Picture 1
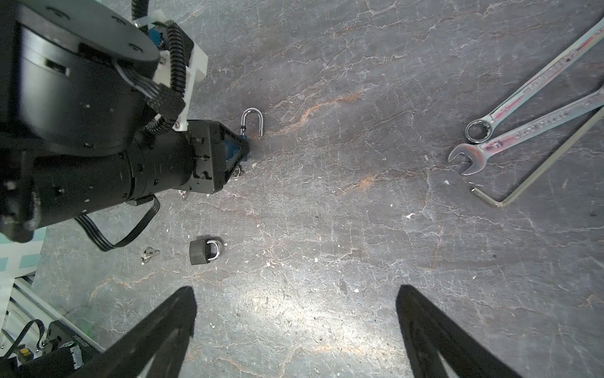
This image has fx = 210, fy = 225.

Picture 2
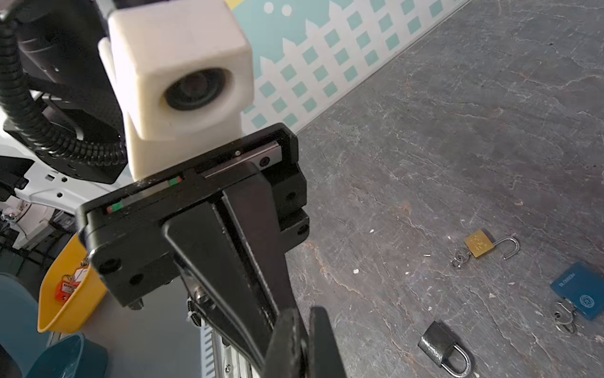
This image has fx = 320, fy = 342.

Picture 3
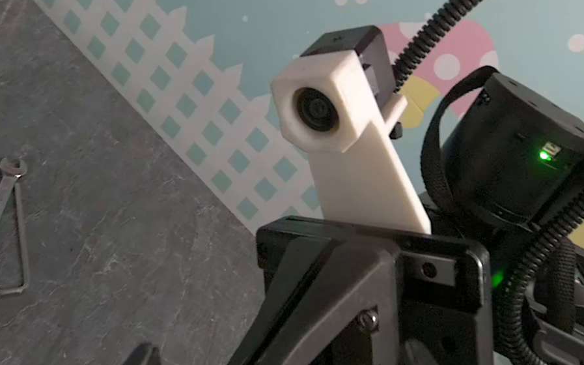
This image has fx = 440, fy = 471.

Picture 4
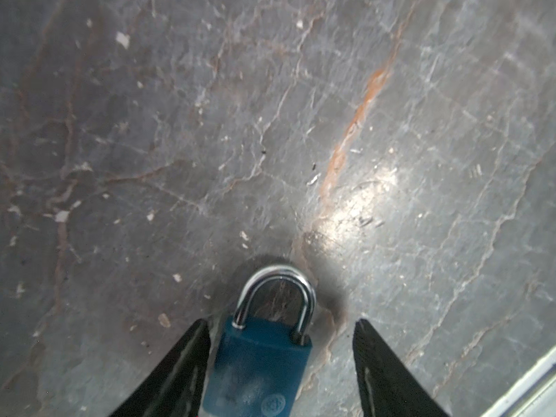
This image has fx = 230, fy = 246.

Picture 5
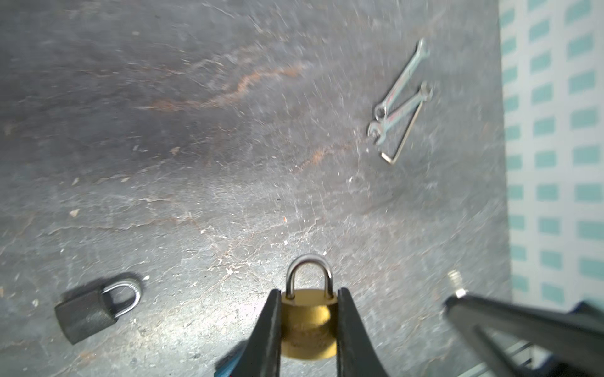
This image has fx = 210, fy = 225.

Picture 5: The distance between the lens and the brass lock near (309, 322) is 7.4 cm.
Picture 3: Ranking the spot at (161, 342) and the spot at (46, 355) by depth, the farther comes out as the spot at (161, 342).
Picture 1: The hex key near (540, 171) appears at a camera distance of 18.7 cm.
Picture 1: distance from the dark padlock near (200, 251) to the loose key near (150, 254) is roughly 12.1 cm
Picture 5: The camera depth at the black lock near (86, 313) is 16.6 cm.
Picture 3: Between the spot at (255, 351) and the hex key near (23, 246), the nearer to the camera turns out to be the spot at (255, 351).
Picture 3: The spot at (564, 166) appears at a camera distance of 19.8 cm.
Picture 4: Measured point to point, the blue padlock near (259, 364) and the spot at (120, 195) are 8.1 cm apart.
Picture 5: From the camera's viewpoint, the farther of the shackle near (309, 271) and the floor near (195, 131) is the shackle.
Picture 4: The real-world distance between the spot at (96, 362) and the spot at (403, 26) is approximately 17.9 cm.
